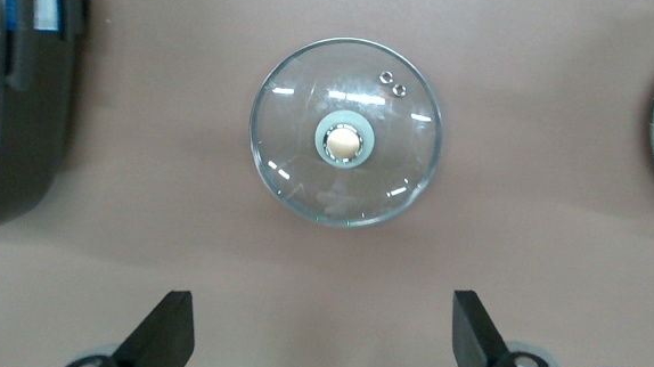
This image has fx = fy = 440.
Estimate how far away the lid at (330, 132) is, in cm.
55.3
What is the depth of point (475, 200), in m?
0.568
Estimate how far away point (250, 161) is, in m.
0.568
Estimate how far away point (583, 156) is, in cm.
55.2
